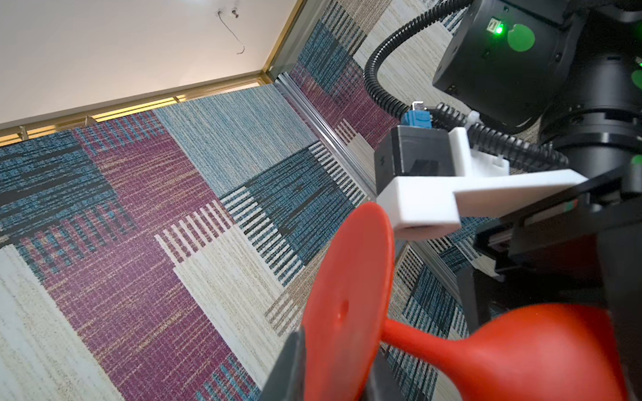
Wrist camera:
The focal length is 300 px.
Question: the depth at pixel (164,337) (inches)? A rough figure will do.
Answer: Approximately 18 inches.

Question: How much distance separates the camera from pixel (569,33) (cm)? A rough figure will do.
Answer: Approximately 16 centimetres.

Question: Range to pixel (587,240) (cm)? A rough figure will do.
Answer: Approximately 12 centimetres.

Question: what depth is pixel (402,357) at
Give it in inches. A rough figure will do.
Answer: Approximately 28 inches.

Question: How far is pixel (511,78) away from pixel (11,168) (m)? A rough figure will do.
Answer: Approximately 0.62 metres.

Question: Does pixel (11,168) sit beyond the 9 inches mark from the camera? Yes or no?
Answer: Yes.

